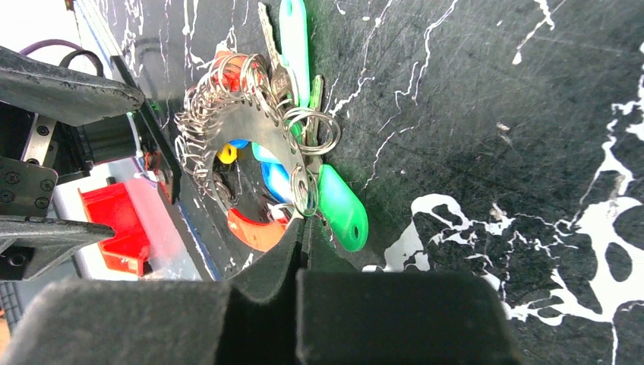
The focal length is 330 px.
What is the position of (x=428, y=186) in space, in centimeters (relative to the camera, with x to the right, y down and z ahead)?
(3.7, 0.0, 11.5)

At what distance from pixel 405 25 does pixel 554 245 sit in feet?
0.257

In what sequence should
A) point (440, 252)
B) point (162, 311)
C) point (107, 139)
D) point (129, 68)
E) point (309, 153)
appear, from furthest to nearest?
point (129, 68) > point (107, 139) > point (309, 153) > point (440, 252) > point (162, 311)

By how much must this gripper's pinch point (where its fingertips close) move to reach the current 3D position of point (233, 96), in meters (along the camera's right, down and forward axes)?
(-0.041, -0.066, 0.031)

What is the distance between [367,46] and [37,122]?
190 millimetres

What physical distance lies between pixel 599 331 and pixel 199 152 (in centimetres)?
23.5

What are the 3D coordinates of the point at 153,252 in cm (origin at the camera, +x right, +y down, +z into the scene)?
(-33.4, 13.0, 64.5)

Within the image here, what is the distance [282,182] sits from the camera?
0.172 metres

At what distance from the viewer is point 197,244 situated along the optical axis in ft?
1.191

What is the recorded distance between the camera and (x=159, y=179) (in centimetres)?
39.8

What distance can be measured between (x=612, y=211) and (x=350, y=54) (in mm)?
93

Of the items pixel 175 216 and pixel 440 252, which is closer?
pixel 440 252

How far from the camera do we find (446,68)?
0.098 m

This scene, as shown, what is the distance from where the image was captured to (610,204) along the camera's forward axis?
0.078m

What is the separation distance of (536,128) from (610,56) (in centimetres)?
2.0

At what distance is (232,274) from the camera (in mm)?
313

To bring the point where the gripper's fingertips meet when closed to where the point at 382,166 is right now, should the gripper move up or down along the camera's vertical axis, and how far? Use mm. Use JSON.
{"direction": "up", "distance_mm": 25}

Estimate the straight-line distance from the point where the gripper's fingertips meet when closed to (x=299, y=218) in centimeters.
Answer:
0.9

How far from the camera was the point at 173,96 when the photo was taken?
28.7 cm

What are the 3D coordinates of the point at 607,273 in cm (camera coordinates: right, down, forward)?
(7.2, 2.2, 8.2)

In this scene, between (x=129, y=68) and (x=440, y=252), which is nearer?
(x=440, y=252)

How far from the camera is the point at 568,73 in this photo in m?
0.077

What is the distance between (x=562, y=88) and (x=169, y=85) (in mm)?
292

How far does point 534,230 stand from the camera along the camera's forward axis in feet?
0.304

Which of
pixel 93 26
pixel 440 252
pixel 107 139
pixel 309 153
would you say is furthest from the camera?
pixel 93 26

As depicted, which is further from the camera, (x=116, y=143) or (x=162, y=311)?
(x=116, y=143)

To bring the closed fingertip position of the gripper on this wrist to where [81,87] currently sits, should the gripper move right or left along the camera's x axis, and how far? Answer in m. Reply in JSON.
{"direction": "left", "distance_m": 0.098}
